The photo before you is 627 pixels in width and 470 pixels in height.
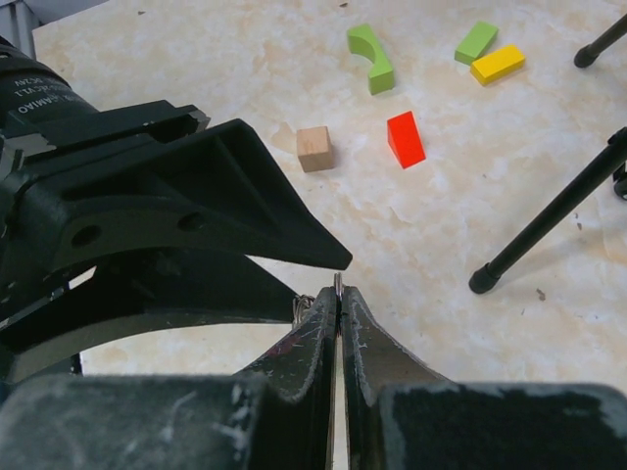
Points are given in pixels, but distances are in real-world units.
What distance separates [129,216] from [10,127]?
0.124 feet

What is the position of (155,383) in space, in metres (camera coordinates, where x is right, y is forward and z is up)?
(-0.012, 0.034, -0.012)

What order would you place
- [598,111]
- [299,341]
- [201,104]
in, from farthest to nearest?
[201,104]
[598,111]
[299,341]

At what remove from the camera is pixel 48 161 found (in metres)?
0.116

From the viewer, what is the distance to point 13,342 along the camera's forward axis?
5.51 inches

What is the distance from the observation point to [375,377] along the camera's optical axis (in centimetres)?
7.2

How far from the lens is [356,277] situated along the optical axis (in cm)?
36.8

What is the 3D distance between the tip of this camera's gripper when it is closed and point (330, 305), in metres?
0.027

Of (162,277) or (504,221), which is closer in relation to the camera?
(162,277)

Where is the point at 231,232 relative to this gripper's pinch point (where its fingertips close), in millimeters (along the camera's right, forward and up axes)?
(-38, 3, 22)

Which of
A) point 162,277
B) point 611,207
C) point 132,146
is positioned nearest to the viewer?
point 132,146

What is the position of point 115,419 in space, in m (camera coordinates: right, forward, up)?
(-0.015, 0.033, -0.014)

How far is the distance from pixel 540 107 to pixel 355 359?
16.35 inches

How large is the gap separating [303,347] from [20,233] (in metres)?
0.079

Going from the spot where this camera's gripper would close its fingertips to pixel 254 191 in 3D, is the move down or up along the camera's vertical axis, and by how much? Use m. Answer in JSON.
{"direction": "up", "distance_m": 0.039}

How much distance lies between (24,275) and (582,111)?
45.6cm

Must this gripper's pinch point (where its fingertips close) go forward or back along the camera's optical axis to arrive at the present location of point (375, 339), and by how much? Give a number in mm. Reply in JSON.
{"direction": "back", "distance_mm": 55}

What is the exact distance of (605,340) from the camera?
0.309 meters

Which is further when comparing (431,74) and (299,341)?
(431,74)

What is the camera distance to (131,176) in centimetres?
13.1

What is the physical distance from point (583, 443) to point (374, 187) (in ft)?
1.241

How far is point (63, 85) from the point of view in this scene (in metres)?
0.162

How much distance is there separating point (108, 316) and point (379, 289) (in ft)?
0.786

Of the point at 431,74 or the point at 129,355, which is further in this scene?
the point at 431,74

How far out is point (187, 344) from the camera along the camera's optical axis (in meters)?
0.373

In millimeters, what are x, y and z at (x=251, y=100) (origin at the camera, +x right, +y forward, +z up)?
(-67, 472, 147)

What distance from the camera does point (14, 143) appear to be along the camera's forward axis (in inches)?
4.40
